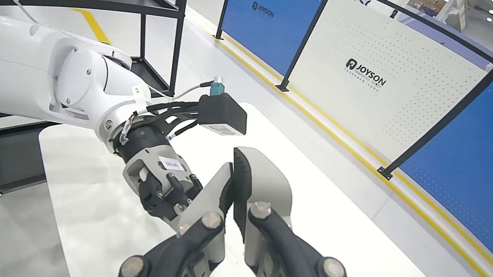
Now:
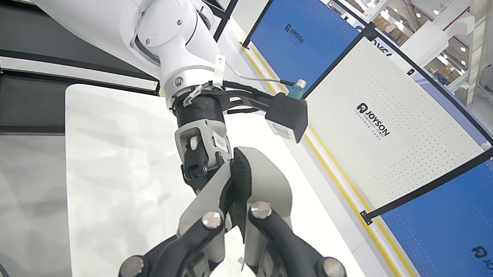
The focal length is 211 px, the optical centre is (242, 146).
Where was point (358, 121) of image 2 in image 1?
[350, 78]
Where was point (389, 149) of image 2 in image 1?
[390, 98]
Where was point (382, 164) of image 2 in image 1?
[388, 116]
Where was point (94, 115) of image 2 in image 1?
[70, 153]
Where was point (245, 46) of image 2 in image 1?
[218, 38]
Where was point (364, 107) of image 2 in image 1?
[354, 63]
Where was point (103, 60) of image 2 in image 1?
hidden
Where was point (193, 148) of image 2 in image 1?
moved
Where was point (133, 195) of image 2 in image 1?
[124, 219]
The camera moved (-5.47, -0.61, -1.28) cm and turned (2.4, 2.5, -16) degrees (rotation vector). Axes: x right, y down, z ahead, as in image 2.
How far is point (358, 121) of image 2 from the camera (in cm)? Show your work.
Match in image 1: (350, 78)
Lens distortion: small
Corrected for the turn = (350, 78) rotated by (-2.4, -2.5, 16) degrees = (351, 119)
Disparity in x = 351 - 358 = -7 px, too small to triangulate
Estimated depth ≈ 165.9 cm
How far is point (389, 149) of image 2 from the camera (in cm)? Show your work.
Match in image 1: (390, 98)
Lens distortion: too large to triangulate
Estimated depth ≈ 152.2 cm
